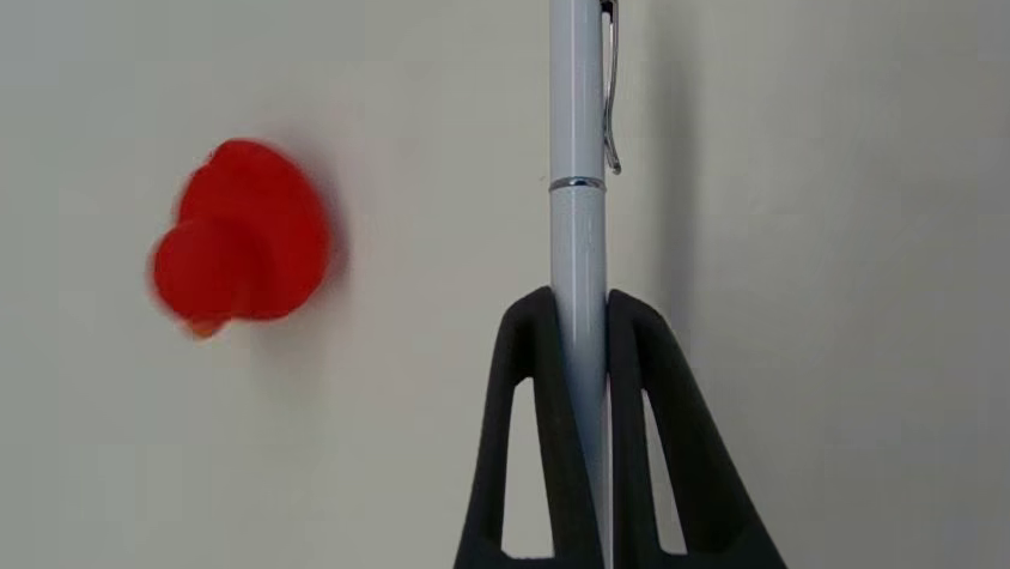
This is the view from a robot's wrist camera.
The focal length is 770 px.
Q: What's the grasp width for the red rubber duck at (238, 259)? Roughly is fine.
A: Roughly 5 centimeters
